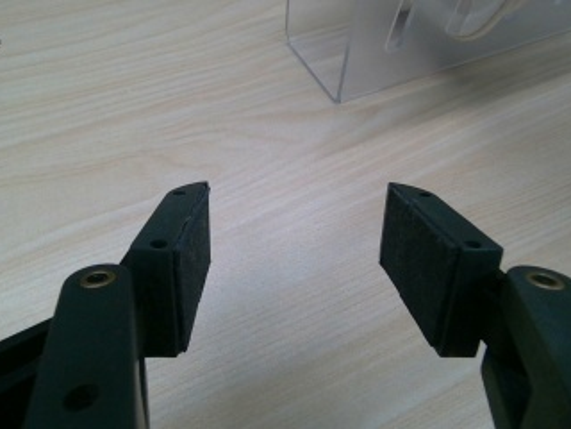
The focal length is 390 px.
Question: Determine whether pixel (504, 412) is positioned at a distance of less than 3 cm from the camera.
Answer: No

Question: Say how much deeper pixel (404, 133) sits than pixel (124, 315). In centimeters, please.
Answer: 14.8 cm

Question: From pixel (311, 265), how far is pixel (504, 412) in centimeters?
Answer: 10.3 cm

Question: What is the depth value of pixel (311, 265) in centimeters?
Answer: 16.7 cm

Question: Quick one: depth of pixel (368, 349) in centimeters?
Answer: 14.9 cm

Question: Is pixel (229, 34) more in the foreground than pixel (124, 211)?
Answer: No

